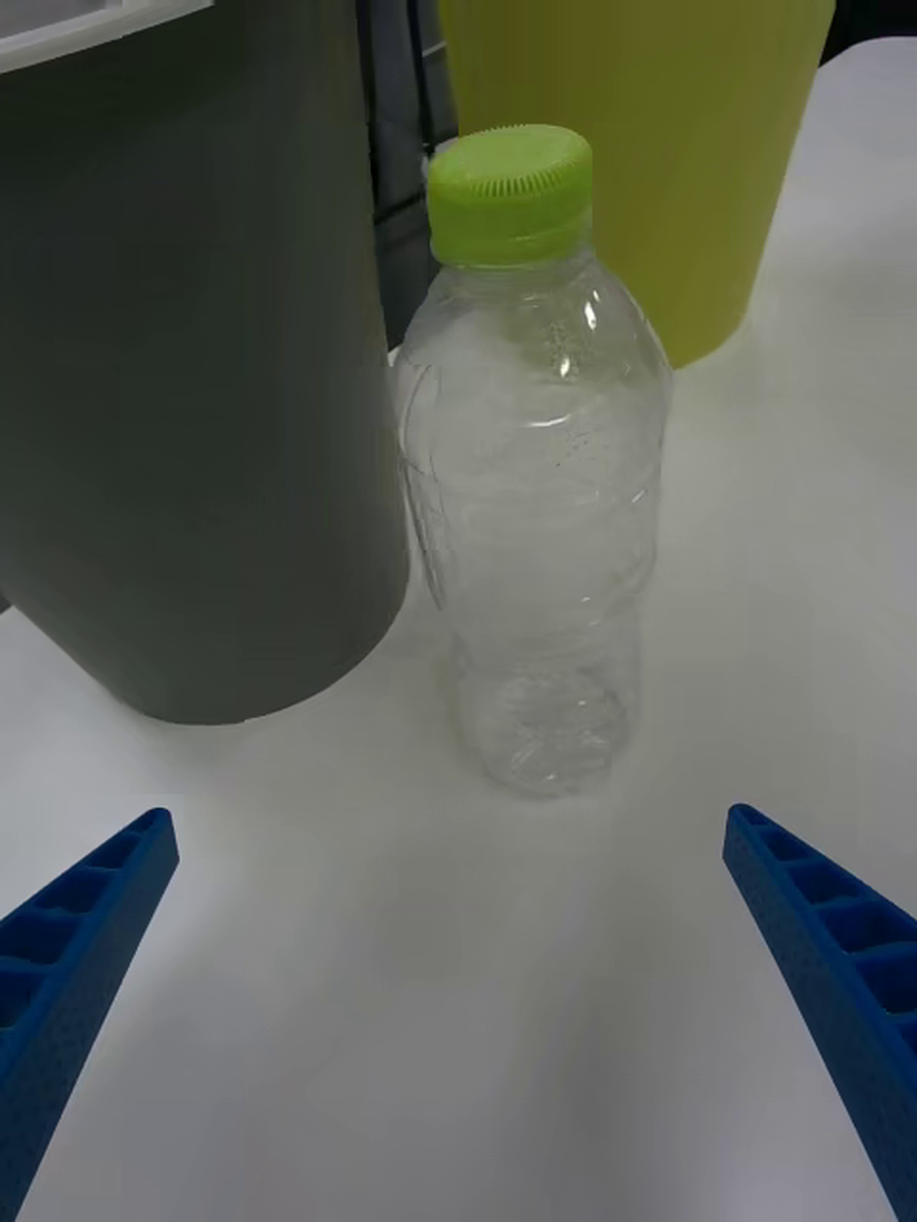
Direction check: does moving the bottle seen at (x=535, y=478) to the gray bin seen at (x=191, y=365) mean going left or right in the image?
Left.

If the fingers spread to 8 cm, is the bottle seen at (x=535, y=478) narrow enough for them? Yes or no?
Yes.

